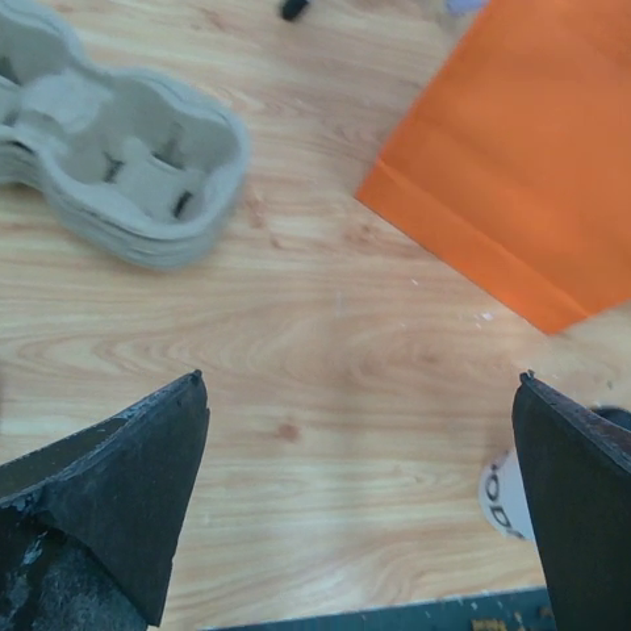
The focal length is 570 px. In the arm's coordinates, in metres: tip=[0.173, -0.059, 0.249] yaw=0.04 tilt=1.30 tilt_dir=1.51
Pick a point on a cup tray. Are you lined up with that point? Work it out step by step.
Cup tray: at (47, 132)
Spot straight below the gripper: (226, 482)
Offset right in the picture ≈ -0.128 m
Offset up in the picture ≈ 0.173 m
Picture right, in the arm's axes = (cos(yaw), sin(yaw)) = (cos(0.04), sin(0.04)) = (0.999, 0.040)
Picture up, in the arm's axes = (-sin(yaw), cos(yaw)) = (-0.040, 0.999)
Move = offset right × picture right + offset up × picture up = -0.128 × (0.999, 0.040) + 0.173 × (-0.040, 0.999) = (-0.135, 0.168) m
Target = tip + move = (0.173, -0.059) + (-0.135, 0.168) = (0.038, 0.109) m
Length of the move = √((-0.135)² + 0.168²) = 0.216 m
Lined up (within 0.02 m)? 0.216 ≥ 0.02, so no
